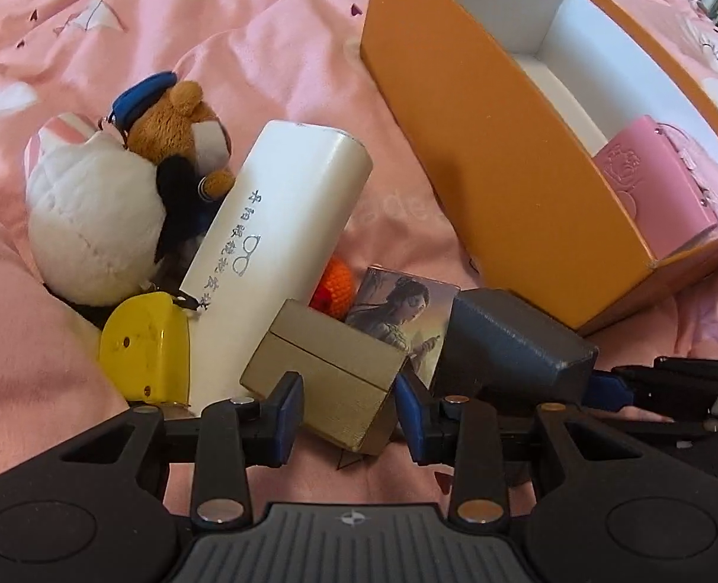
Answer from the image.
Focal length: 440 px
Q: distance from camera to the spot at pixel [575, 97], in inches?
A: approximately 15.0 in
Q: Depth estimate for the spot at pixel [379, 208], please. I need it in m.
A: approximately 0.271 m
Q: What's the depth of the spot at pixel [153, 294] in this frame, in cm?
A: approximately 19.4 cm
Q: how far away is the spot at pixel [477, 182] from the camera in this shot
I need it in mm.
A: approximately 240 mm
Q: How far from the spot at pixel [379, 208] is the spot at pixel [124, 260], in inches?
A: approximately 6.1 in
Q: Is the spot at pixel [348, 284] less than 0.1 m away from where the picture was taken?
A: no
